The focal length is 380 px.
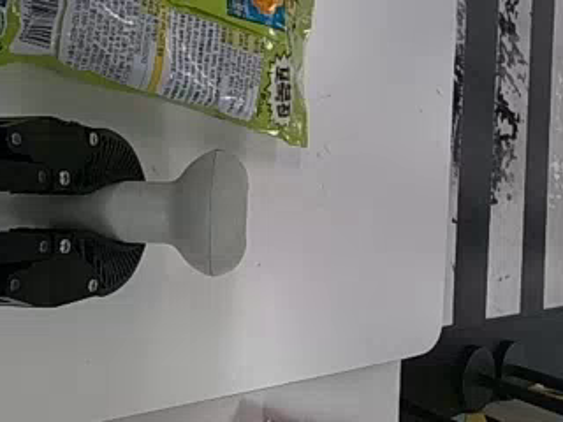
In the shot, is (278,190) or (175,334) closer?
(175,334)

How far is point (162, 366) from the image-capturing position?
27.3 centimetres

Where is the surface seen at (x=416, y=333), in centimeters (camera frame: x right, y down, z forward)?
(15.6, 14.3, 45.4)

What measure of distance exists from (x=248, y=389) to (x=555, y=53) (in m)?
3.173

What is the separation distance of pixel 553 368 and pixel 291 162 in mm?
3103

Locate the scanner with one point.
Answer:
(210,213)

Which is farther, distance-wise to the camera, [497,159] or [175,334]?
[497,159]

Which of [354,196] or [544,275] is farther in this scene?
[544,275]

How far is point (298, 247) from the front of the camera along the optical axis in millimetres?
348

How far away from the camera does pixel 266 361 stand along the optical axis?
328 millimetres

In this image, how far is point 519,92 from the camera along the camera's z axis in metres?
2.320

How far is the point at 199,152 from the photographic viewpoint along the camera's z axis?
290 mm

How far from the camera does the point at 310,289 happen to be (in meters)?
0.357

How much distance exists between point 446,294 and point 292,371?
5.648 feet

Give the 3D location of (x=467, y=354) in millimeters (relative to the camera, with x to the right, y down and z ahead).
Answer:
(938, 729, 1988)

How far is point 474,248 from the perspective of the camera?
2.015m

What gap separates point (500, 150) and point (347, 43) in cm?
213.3

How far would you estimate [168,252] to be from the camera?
0.903 ft
